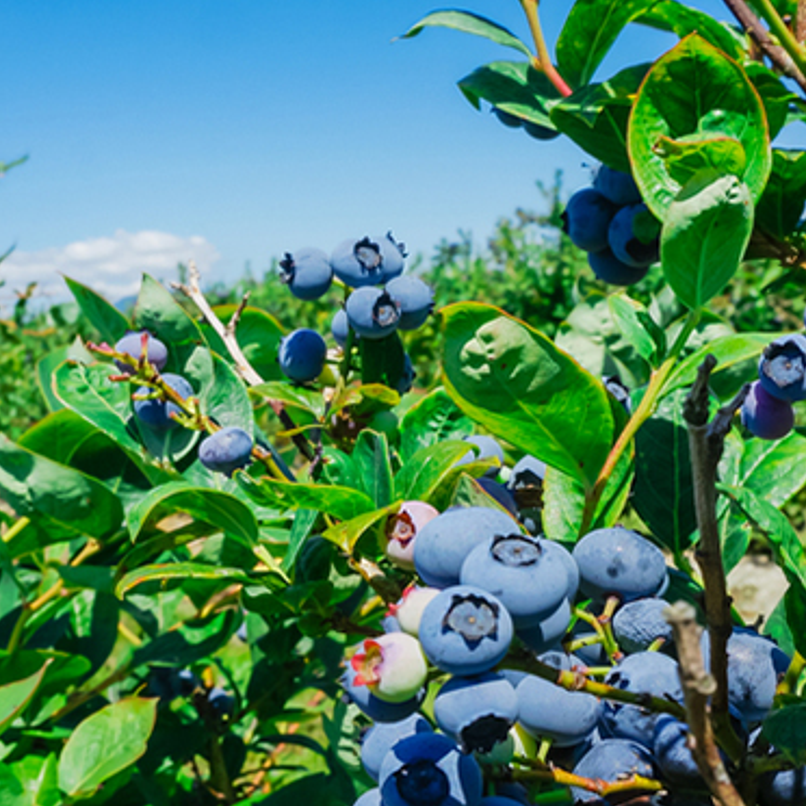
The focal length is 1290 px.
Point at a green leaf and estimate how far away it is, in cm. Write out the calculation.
Position in the image: (700, 163)
Edge pixels: (694, 35), (705, 304)
Size in pixels = sqrt((705 - 694)^2 + (304 - 35)^2) = 269 px
Actual size ≈ 3.2 cm
Depth = focal length * actual size / size in pixels = 1290 * 3.2 / 269 = 15.3 cm
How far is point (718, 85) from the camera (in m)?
0.160
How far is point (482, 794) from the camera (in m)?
0.175
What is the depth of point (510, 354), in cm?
15.2
